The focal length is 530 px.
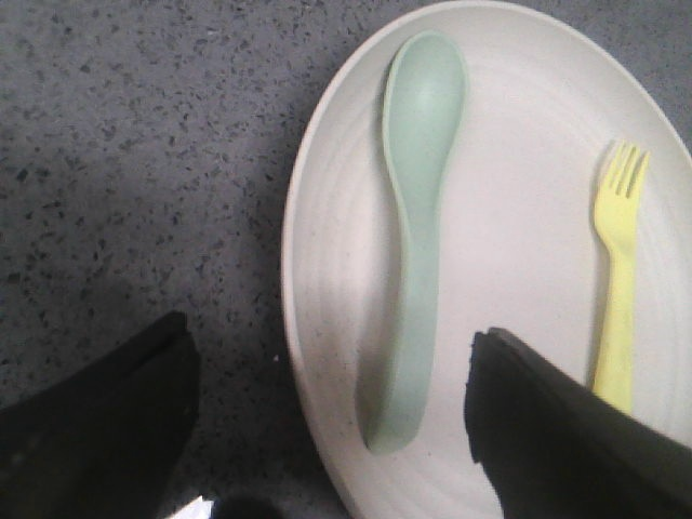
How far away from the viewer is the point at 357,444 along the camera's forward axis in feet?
0.55

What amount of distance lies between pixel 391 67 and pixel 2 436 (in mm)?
161

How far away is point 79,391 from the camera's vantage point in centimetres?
7.7

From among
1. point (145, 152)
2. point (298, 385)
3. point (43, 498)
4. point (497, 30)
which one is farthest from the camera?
point (497, 30)

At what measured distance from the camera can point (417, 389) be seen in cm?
17.6

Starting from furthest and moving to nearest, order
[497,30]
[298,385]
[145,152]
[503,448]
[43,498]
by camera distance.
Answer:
[497,30] → [145,152] → [298,385] → [503,448] → [43,498]

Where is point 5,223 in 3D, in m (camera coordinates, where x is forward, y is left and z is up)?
(0.144, 0.092, 0.003)

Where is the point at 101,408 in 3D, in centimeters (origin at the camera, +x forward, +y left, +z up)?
(7.5, 3.4, -2.4)

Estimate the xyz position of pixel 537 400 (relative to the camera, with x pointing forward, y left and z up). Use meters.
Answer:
(0.086, -0.031, -0.027)

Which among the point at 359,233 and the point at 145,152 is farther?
the point at 359,233

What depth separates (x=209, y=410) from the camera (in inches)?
6.17

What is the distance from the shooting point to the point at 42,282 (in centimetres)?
14.5

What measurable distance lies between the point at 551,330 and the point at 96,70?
19.9 centimetres

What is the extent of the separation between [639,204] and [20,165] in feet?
0.88

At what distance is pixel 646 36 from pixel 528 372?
313mm

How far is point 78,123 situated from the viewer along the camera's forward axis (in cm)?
15.9

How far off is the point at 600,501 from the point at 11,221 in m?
0.15

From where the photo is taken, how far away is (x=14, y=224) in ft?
0.48

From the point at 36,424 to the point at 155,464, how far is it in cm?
3.0

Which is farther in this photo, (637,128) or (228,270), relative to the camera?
(637,128)

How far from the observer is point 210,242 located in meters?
0.17

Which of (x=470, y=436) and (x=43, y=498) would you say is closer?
(x=43, y=498)

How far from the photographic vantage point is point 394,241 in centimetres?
19.3
